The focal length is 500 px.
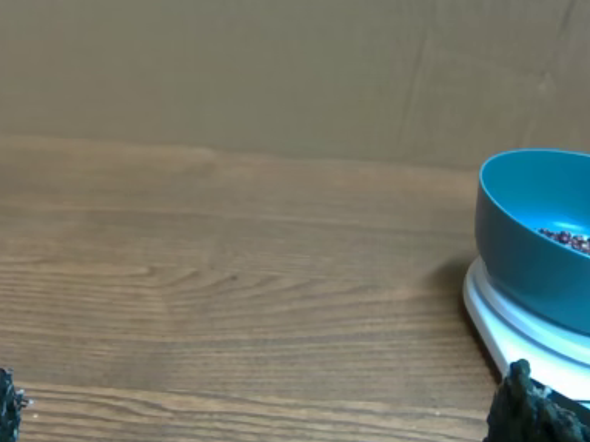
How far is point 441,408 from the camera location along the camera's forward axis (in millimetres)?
307

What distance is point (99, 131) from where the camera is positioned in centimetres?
59.5

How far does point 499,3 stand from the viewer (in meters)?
0.540

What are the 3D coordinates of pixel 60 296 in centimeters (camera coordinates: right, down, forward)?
(-16.9, 5.4, 35.0)

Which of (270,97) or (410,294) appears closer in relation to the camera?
(410,294)

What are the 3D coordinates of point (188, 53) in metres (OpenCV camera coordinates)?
(-0.120, -0.188, 0.554)

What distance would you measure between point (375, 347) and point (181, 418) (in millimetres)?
139

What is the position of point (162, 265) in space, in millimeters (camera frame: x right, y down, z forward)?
(-106, 36, 394)

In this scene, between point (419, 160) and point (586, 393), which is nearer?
point (586, 393)

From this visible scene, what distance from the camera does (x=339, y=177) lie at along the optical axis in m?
0.570

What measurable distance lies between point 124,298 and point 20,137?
13.35 inches

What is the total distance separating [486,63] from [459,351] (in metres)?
0.359

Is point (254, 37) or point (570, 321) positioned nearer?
point (570, 321)

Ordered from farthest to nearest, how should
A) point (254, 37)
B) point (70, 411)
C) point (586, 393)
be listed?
point (254, 37)
point (586, 393)
point (70, 411)

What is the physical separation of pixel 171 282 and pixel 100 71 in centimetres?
31.2

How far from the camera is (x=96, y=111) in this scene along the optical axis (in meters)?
0.582

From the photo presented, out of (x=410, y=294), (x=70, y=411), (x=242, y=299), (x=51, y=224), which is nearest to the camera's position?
(x=70, y=411)

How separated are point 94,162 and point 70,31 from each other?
148 mm

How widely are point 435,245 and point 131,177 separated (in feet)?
1.021

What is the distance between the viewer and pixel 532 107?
0.599 m

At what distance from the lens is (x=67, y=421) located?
0.266 metres

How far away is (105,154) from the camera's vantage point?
0.559m

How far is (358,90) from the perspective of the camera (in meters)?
0.581
